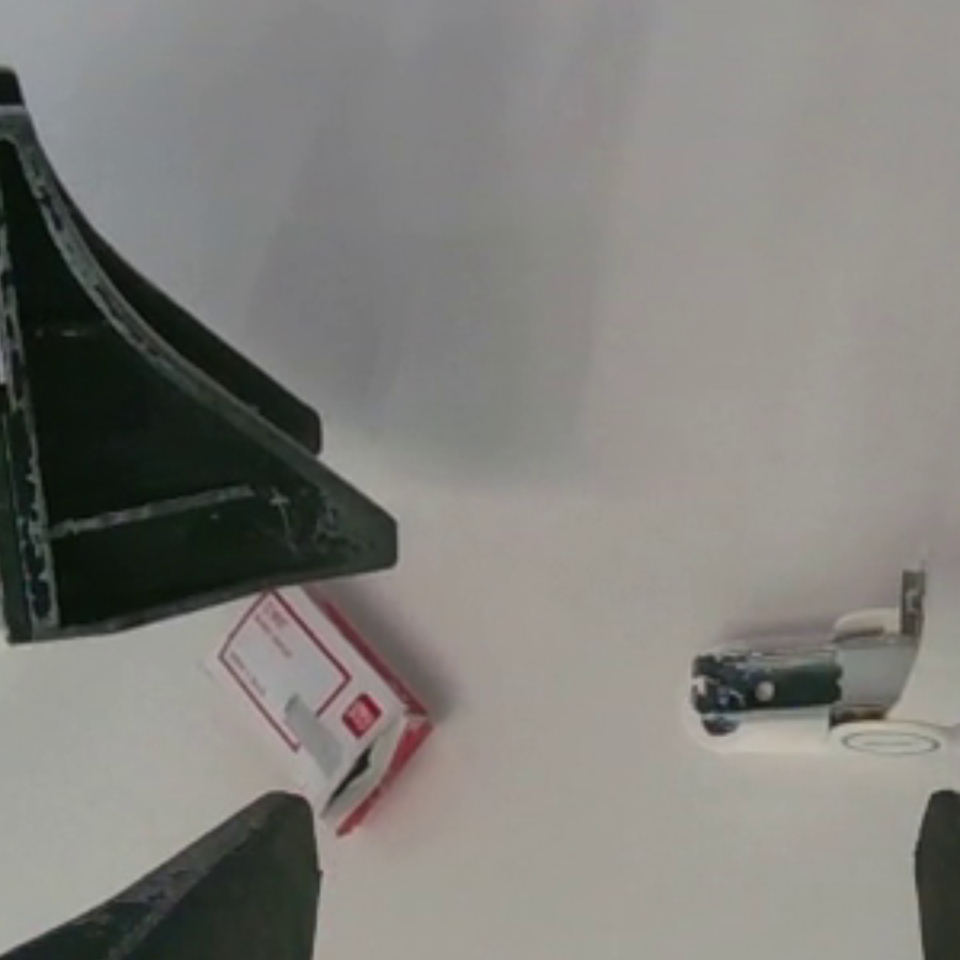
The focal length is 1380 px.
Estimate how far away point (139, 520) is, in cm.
28.3
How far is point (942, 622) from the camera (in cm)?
23.9
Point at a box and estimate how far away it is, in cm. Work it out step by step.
Location: (315, 689)
Edges: (270, 738), (379, 659)
Span in the image = sqrt((379 - 270)^2 + (738 - 659)^2) = 135 px
Real span ≈ 3.8 cm
Distance from the camera = focal length * real span / span in the image = 1380 * 3.8 / 135 = 38.8 cm
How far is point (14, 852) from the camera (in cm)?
42.3
